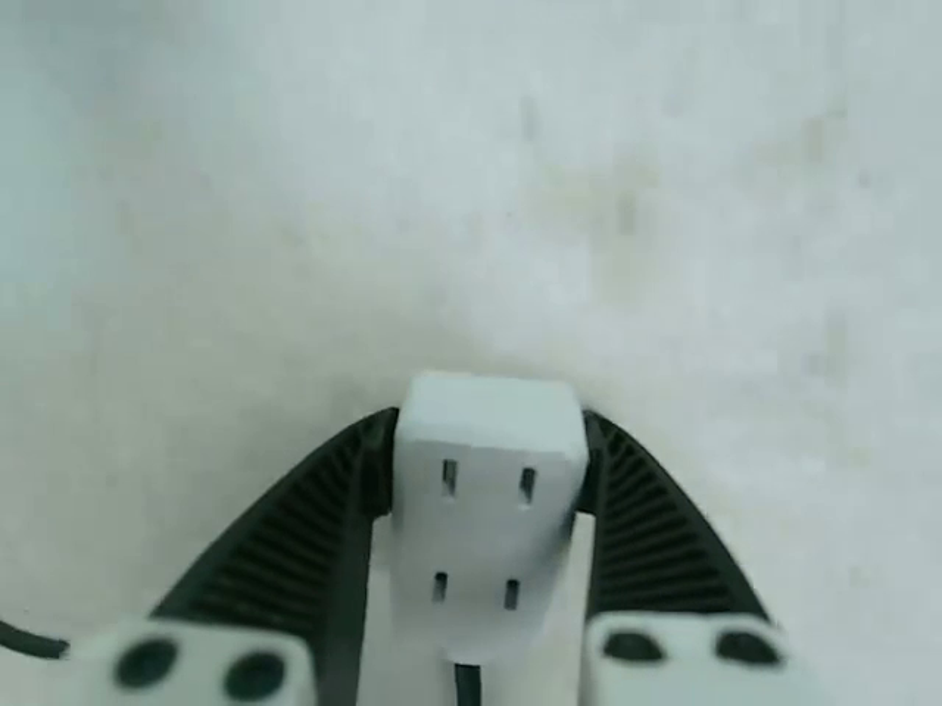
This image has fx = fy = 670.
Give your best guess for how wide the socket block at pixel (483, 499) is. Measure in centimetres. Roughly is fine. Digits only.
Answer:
3
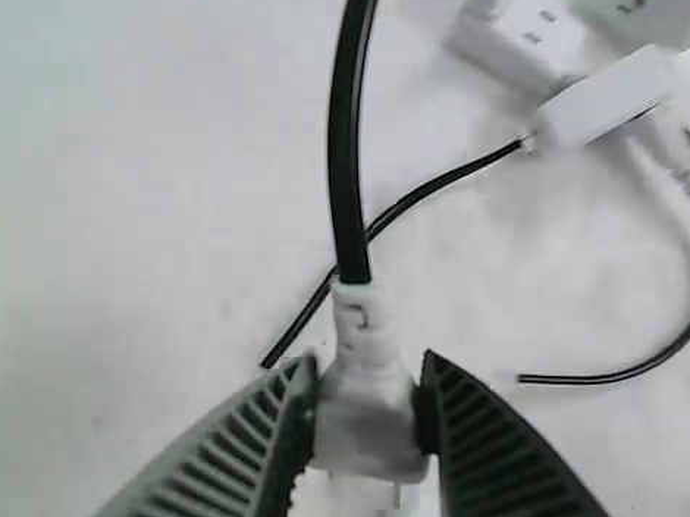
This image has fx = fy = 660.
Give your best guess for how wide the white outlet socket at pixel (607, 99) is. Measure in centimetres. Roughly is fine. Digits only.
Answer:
2
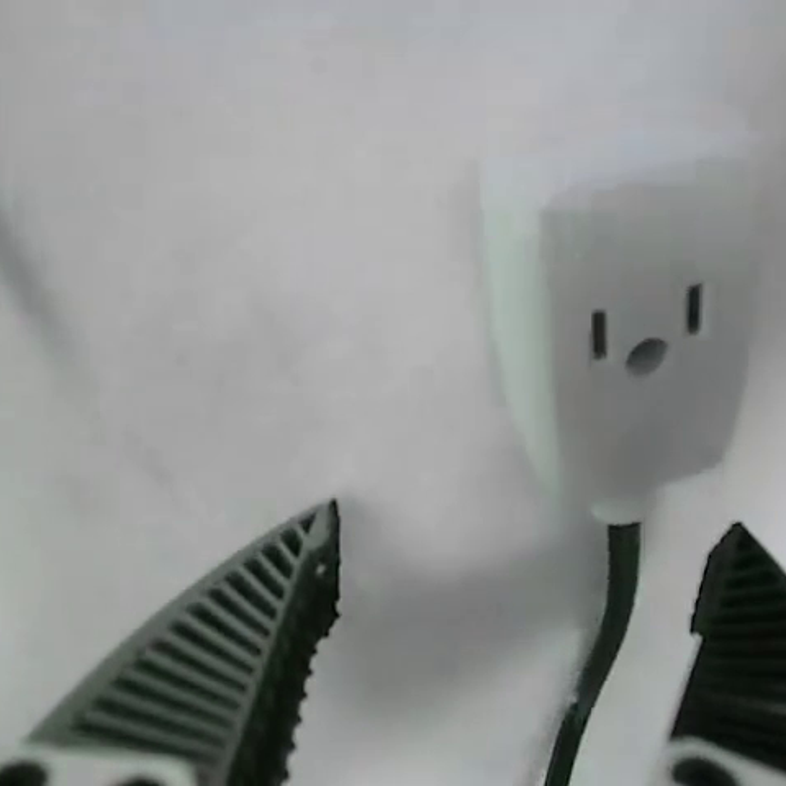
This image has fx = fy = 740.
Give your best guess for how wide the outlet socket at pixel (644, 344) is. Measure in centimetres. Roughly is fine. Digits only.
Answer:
4
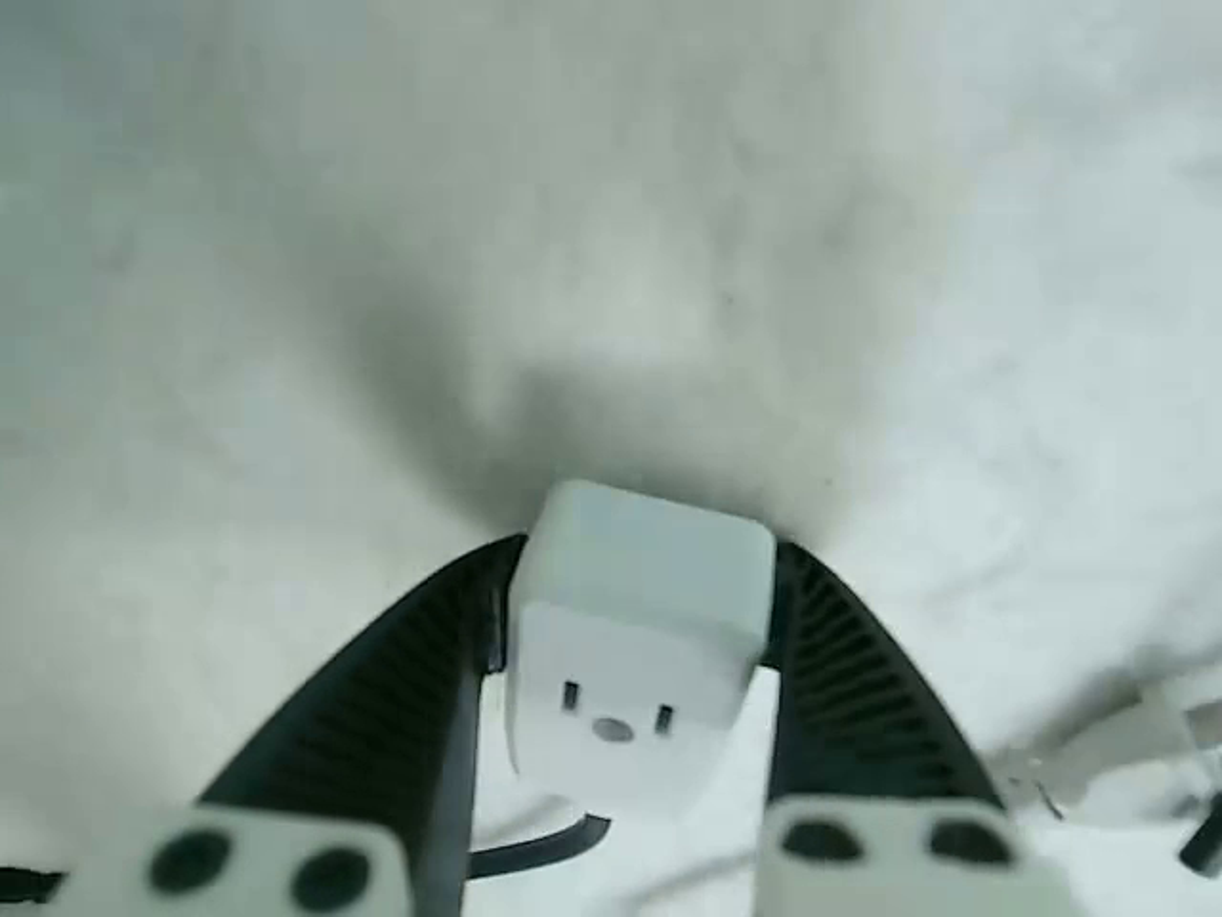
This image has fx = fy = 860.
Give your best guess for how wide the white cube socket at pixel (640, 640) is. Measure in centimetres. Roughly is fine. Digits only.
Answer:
3
